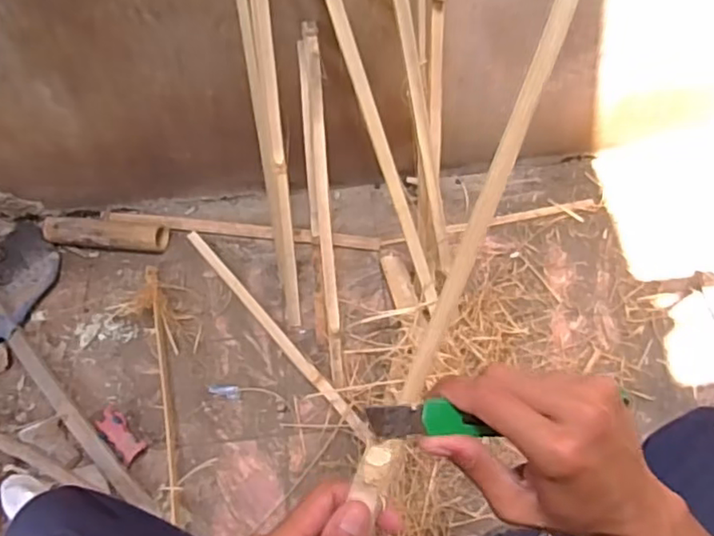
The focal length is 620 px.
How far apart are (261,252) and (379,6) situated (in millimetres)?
535

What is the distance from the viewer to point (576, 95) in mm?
1199

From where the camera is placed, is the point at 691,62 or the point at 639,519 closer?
the point at 639,519

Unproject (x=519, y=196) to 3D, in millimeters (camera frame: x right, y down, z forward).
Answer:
(347, -153, 1312)

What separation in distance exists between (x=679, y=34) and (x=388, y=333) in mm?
762

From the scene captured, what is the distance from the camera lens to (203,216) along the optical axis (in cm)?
135.7

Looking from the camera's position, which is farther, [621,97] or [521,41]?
[621,97]

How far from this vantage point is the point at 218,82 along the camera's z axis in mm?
1106

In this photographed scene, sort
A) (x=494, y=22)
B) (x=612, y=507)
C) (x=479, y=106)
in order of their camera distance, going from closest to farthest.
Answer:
(x=612, y=507), (x=494, y=22), (x=479, y=106)

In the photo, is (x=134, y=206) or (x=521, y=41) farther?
(x=134, y=206)

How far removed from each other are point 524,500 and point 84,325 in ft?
3.471

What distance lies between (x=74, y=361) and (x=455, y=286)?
1.026m

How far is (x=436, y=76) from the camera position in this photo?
3.324 ft

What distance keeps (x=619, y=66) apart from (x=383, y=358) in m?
0.718

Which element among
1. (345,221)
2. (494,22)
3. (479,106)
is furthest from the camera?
(345,221)

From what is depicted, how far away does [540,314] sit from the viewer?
1150 millimetres

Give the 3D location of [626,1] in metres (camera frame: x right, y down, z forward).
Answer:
(0.471, -0.466, 1.069)

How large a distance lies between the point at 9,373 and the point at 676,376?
120.3 cm

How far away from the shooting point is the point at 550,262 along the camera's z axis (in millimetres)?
1218

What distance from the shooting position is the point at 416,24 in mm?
929

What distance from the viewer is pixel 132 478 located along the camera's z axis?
101.8 centimetres

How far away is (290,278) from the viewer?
3.731ft

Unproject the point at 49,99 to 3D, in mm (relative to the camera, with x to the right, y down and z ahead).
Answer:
(-543, -298, 1108)
